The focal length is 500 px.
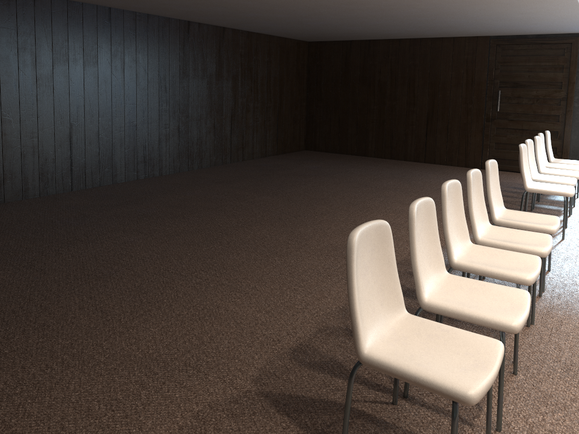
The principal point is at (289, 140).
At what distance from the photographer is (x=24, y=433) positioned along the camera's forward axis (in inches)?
80.1

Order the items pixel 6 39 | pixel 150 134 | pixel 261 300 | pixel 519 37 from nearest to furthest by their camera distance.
pixel 261 300 < pixel 6 39 < pixel 150 134 < pixel 519 37

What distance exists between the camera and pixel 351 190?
707 cm

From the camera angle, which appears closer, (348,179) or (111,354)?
(111,354)

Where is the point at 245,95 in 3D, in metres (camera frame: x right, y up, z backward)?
(-0.84, 0.86, -9.38)

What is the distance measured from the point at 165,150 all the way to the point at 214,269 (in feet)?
13.9

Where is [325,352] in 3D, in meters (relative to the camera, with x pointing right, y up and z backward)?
(0.20, -1.16, -2.72)

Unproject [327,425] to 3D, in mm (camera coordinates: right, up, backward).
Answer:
(162, -1229, -2133)

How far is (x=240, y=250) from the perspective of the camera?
4373 mm

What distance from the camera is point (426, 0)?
5.62 meters

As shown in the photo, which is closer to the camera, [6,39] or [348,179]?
[6,39]

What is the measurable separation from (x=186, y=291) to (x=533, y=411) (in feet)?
7.24

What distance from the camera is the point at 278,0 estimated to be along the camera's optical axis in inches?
231

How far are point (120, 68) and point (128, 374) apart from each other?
5275mm

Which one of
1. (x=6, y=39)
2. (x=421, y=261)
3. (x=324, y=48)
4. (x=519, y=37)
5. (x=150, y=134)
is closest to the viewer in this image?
(x=421, y=261)

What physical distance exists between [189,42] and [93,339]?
5969 mm

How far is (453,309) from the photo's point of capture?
224cm

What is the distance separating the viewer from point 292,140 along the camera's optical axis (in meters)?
10.9

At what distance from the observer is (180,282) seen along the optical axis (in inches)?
143

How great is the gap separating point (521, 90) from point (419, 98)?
1.84 m

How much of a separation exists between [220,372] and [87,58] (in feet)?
17.0

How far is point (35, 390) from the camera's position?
2.32m

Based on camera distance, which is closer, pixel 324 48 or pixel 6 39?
pixel 6 39
